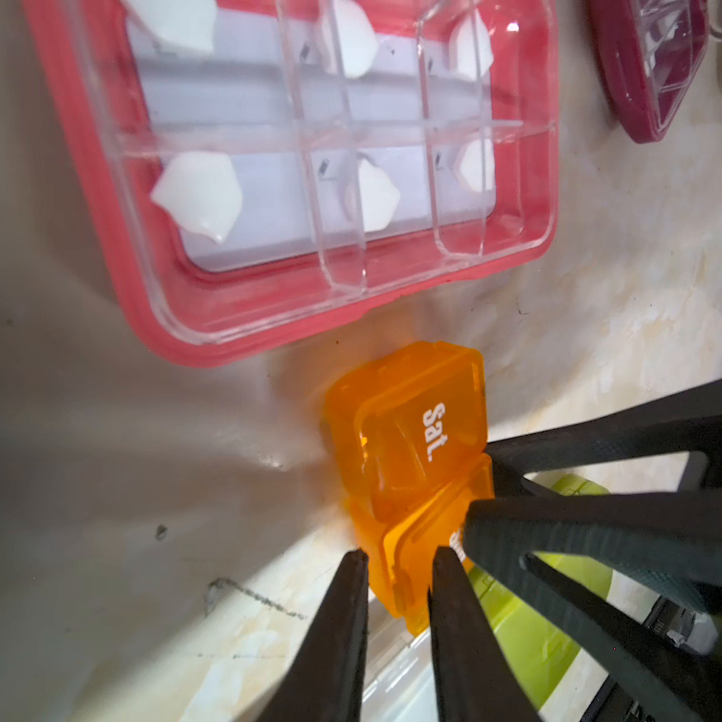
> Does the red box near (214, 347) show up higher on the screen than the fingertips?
Yes
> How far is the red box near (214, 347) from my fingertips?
Around 2.6 inches
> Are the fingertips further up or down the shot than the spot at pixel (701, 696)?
Up
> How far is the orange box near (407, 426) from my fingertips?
Around 1.3 inches
